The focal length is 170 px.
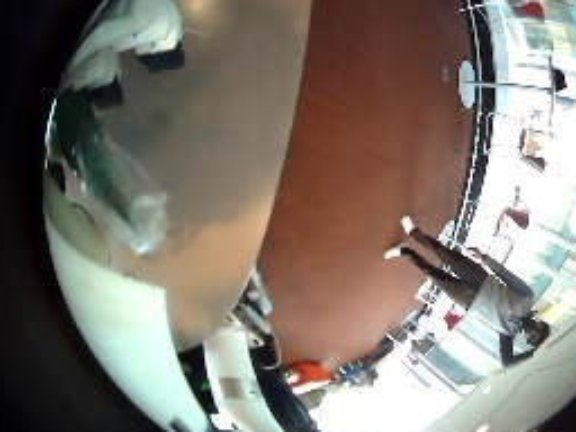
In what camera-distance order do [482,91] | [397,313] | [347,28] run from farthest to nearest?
[397,313], [482,91], [347,28]

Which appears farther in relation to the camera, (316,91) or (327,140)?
(327,140)

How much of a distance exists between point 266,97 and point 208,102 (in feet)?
0.140

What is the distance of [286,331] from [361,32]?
2.773 metres

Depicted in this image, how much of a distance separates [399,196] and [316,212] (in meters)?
0.828

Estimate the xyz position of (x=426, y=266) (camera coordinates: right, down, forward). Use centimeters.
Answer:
(122.3, 54.9, 121.7)

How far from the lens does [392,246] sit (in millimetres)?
1594

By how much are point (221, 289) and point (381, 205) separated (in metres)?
1.402

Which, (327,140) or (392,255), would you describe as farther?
(392,255)

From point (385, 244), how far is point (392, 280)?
844 millimetres

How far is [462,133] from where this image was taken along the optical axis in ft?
3.728

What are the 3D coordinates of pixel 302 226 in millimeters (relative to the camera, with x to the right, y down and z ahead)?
(97, 71, 1182)

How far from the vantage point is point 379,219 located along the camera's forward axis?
1.351m

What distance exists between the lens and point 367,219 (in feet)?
4.293

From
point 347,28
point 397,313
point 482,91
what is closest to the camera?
point 347,28

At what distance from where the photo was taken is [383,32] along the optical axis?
1.918ft

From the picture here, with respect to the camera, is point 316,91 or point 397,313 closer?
point 316,91

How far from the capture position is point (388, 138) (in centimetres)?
100.0

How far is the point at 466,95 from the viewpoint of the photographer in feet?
2.710

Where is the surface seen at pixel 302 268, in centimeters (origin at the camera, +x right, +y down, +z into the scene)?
(10.2, 42.5, 137.3)

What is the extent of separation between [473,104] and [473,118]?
0.199 m

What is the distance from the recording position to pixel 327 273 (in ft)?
4.861

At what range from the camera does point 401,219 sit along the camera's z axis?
144.4cm
